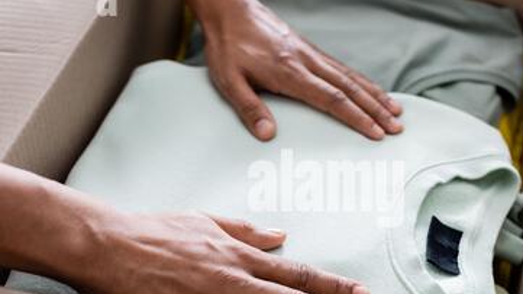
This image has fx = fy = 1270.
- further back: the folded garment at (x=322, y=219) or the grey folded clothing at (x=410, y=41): grey folded clothing
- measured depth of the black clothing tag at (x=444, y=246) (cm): 91.6
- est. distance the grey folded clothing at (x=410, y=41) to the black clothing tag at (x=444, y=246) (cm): 25.9
